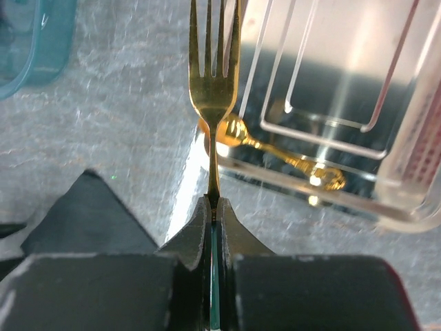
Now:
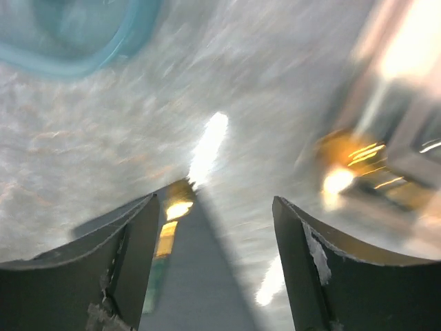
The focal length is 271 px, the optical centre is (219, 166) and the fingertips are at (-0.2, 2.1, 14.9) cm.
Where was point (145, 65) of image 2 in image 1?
[70, 84]
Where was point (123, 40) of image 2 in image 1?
[30, 69]
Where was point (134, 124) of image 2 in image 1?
[68, 134]
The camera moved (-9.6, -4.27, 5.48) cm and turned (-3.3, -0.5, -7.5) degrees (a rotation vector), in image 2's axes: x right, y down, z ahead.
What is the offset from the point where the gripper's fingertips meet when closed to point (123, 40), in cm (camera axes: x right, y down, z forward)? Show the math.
Match in image 1: (30, 69)
Lens distortion: small
Without the rotation = (30, 69) rotated by (3.3, 0.5, 7.5) degrees = (44, 27)
Disparity in x = 44 - 123 = -79 px
Pixels from centre = 44 - 219 = -175 px
Depth = (focal length * move right - pixels from centre * move ahead) / disparity = (271 * (-9.6) - (-175) * 5.48) / (-79) = (-2601.6 - (-959)) / (-79) = -1642.6 / (-79) = 20.8 cm
Right of the camera = (x - centre x) * depth / focal length = (123 - 219) * 20.8 / 271 = -7.4 cm
Down from the camera = (y - centre y) * depth / focal length = (40 - 166) * 20.8 / 271 = -9.7 cm
Offset = (right, down, depth) - fingertips = (-7.4, -9.7, 20.8) - (-0.2, 2.1, 14.9) = (-7.2, -11.8, 5.9) cm
Would the fingertips close on that exact spot? no
